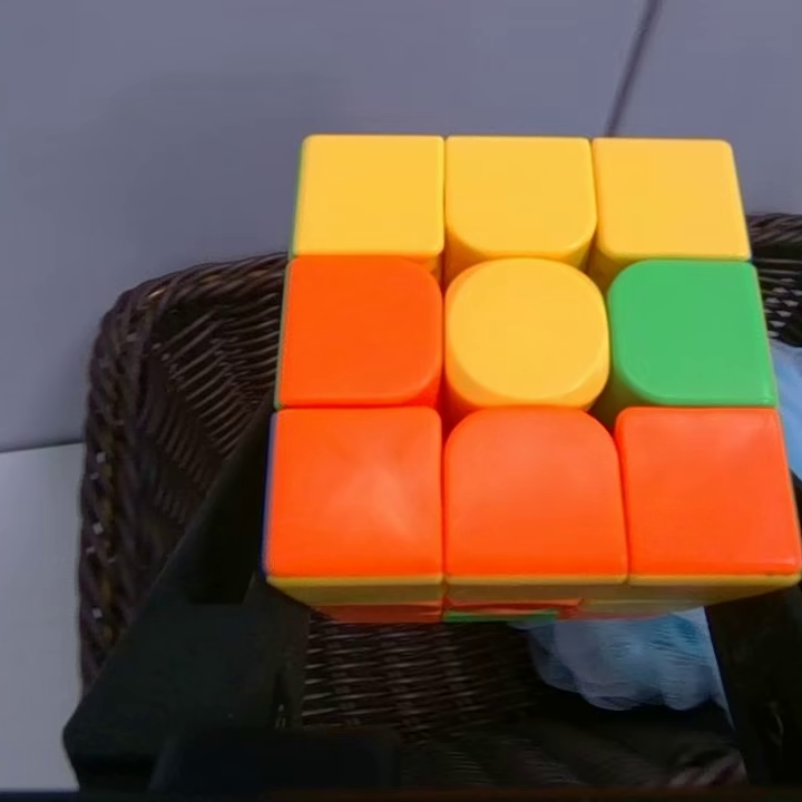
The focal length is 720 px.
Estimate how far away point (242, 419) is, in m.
0.295
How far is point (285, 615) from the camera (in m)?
0.086
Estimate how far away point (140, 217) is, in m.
0.239
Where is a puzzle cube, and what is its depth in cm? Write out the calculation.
Position in the image: (373, 176)
Edges: (298, 191), (442, 206)
Size in the image = sqrt((442 - 298)**2 + (206 - 191)**2) = 145 px
Actual size ~ 1.8 cm
Distance from the camera = focal length * actual size / size in the image = 720 * 1.8 / 145 = 8.9 cm
